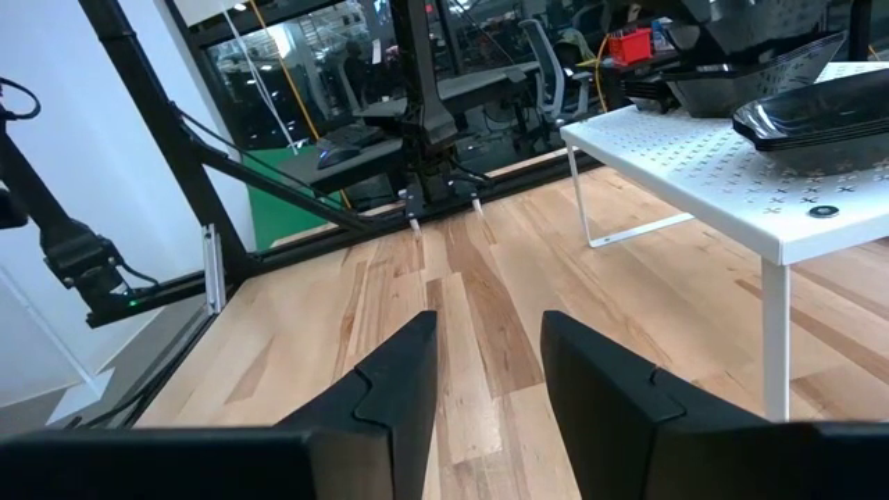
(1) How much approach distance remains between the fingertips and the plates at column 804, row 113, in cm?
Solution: 13.8 cm
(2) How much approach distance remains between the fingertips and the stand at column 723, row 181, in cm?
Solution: 13.5 cm
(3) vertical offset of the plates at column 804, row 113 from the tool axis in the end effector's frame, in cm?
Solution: 4.2 cm up
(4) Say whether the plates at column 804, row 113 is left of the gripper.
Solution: No
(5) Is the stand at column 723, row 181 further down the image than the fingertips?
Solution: No
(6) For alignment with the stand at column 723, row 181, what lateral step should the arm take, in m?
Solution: 0.128 m to the right
